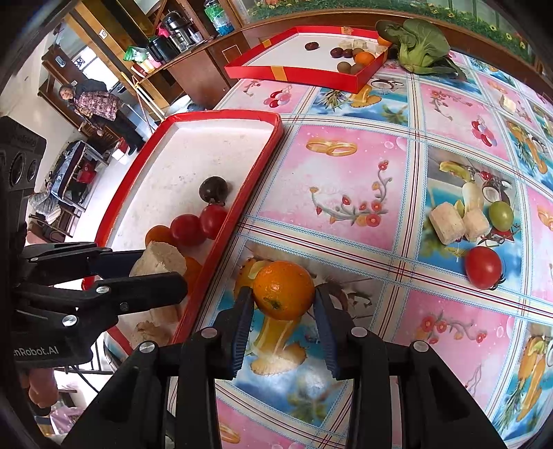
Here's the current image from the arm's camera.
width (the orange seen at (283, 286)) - 3.3 cm
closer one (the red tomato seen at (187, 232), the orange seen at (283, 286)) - the orange
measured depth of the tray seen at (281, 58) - 30.6 cm
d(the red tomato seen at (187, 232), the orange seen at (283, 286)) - 11.6 cm
